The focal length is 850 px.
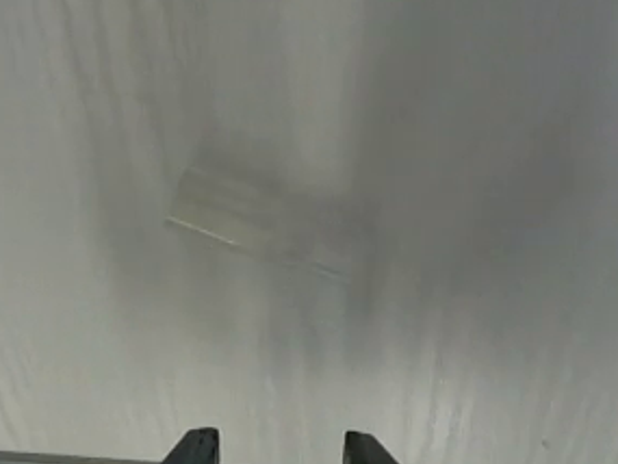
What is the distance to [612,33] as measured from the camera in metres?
0.12

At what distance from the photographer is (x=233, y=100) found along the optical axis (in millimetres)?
133

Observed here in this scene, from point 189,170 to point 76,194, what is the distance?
2.1 centimetres

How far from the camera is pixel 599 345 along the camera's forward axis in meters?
0.15

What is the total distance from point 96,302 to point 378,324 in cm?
5.3

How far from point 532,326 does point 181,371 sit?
68 millimetres

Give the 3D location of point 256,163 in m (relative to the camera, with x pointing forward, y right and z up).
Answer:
(0.139, -0.008, 0.011)

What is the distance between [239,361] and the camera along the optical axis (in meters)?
0.16

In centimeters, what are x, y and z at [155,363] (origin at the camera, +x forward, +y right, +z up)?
(16.7, -3.1, -2.6)

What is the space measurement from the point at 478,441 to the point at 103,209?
8.7cm

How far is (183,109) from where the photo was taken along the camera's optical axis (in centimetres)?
13.5

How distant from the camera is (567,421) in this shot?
0.17 m

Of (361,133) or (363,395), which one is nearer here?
(361,133)

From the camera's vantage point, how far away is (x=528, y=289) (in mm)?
148

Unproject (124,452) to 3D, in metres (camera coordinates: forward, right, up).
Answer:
(0.184, -0.041, -0.049)

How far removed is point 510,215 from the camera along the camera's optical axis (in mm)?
140

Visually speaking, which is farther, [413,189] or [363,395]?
[363,395]

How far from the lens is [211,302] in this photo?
0.16m

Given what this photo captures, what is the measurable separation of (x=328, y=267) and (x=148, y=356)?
0.141 ft

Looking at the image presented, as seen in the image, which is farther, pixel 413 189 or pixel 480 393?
pixel 480 393

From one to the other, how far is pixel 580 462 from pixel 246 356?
7.2 centimetres
